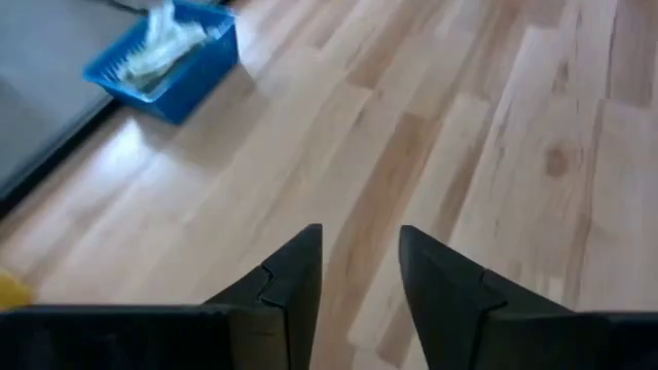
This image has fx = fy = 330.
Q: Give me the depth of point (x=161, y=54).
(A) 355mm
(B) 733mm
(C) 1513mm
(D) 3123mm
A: A
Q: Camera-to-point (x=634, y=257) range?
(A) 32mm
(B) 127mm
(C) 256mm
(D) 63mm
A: C
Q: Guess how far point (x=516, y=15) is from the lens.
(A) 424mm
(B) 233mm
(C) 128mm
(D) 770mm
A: A
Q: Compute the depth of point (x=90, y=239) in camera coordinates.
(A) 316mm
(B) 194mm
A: A
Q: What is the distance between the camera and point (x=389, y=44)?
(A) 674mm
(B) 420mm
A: B
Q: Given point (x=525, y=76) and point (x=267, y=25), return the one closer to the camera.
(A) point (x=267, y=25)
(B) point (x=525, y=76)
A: B
